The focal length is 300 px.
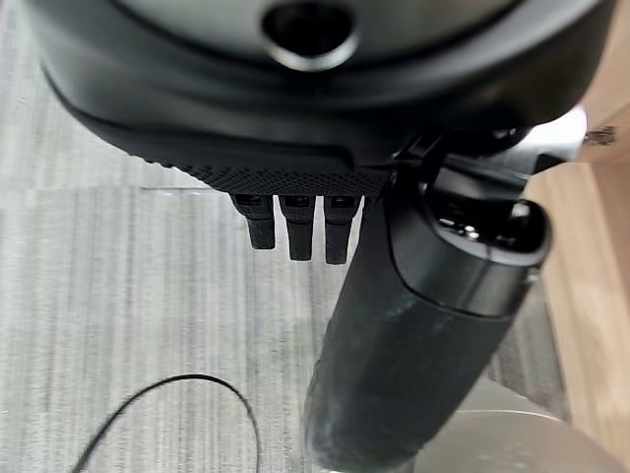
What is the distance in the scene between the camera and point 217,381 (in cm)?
54.0

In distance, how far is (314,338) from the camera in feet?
1.841

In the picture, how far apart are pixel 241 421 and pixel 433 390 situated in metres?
0.569

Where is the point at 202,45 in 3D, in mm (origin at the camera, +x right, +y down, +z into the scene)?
(-19, -30, 44)

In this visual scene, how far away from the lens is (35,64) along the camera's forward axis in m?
0.657

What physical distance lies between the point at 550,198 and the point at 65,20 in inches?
29.35

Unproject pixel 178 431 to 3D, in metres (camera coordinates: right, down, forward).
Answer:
(-0.266, 0.323, 0.523)

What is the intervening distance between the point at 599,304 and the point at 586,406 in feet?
0.615

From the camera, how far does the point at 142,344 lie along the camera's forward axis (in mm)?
547

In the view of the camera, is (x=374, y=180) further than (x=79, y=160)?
No

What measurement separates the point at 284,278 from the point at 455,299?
542 millimetres

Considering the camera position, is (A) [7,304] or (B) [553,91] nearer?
(B) [553,91]

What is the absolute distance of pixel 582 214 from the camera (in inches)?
21.95

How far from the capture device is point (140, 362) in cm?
54.0

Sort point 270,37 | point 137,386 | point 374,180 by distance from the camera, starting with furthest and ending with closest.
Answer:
1. point 137,386
2. point 374,180
3. point 270,37

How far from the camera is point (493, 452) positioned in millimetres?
98

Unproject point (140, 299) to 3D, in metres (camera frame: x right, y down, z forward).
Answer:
(-0.359, 0.097, 0.564)

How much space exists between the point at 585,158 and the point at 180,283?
80.8 cm

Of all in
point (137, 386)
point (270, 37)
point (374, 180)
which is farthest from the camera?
point (137, 386)

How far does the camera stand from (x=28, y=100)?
64.2cm

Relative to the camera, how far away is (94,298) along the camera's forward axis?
55.9 centimetres

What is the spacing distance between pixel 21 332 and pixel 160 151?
2.405ft
